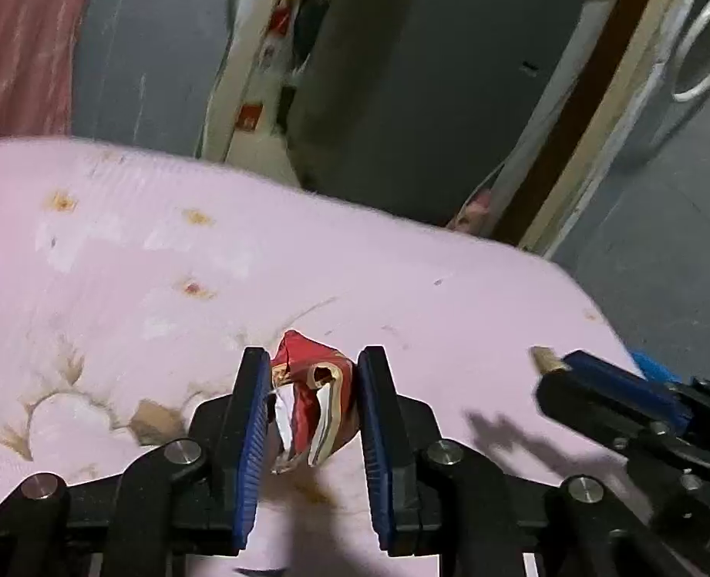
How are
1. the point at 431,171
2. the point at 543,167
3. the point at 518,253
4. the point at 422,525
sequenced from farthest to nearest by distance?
the point at 431,171 > the point at 543,167 > the point at 518,253 > the point at 422,525

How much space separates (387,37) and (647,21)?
59.1 cm

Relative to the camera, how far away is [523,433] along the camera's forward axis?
20.3 centimetres

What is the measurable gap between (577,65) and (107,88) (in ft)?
3.65

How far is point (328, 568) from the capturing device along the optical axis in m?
0.12

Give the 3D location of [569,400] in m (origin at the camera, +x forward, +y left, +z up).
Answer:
(0.152, -0.076, -0.040)

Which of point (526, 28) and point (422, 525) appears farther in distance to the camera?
point (526, 28)

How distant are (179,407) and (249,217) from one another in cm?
12.5

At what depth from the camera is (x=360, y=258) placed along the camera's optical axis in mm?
264

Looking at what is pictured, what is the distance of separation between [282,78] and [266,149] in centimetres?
25.9

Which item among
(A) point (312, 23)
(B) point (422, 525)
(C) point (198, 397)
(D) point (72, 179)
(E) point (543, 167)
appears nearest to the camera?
(B) point (422, 525)

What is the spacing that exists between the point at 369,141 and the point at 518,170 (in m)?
0.41

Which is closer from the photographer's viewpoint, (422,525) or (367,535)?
(422,525)

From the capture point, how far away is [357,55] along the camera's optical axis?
3.619 feet

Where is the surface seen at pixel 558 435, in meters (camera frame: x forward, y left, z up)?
(0.210, -0.101, -0.074)

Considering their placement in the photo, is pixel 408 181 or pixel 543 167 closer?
pixel 543 167

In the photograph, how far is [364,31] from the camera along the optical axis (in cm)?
107.6

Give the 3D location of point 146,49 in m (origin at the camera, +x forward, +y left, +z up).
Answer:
(0.518, 0.269, 0.310)

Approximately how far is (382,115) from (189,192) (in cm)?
92.1

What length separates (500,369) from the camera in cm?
23.5

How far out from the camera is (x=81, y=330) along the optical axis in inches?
5.66

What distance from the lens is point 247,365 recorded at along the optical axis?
0.362ft

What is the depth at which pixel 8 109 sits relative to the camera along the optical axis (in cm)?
29.6
